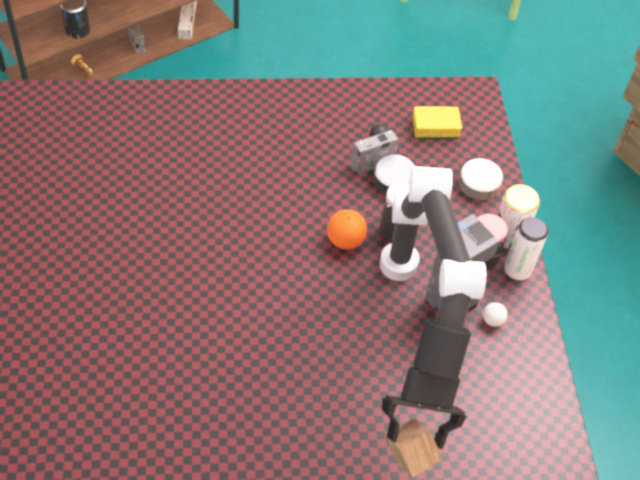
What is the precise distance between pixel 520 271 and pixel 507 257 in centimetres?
3.7

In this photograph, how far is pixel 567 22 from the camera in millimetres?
3459

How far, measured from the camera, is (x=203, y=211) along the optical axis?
6.326 ft

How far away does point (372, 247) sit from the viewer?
1.903m

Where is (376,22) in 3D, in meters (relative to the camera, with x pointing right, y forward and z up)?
(0.192, 3.398, 0.741)

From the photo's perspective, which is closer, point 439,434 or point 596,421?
point 439,434

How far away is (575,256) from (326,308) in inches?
50.16

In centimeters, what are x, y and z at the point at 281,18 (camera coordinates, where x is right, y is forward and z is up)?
(-13.0, 338.0, 75.1)

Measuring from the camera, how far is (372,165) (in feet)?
6.580

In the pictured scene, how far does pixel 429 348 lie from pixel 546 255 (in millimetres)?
1513

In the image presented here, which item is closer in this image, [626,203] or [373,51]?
[626,203]

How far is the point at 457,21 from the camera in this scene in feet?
11.242

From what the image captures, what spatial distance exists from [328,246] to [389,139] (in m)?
0.255

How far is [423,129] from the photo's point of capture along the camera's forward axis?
2050mm

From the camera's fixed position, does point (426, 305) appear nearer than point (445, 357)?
No

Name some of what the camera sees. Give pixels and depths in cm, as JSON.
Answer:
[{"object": "can", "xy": [391, 171], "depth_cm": 197.2}]

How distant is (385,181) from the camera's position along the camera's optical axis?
1.956 m

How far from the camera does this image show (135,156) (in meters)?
1.999
